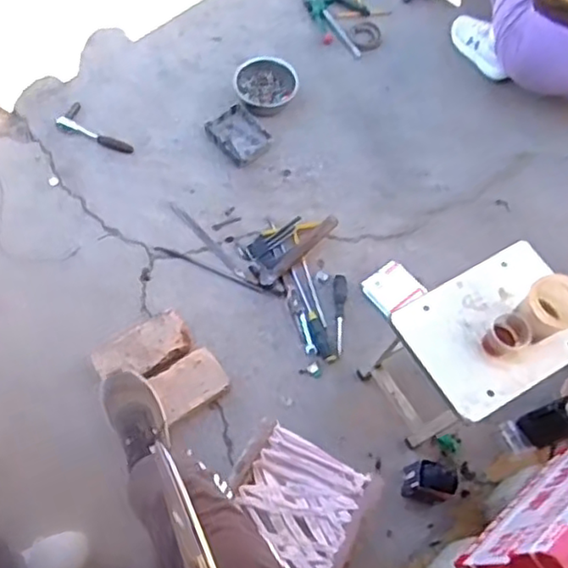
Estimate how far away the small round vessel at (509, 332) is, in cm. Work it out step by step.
Endpoints: (481, 339), (532, 339)
Physical size ≈ 8.8 cm
Size in the image = 532 - 481 = 51 px
Focal length ≈ 640 px
Distance = focal length * physical size / size in the image = 640 * 8.8 / 51 = 110.4 cm
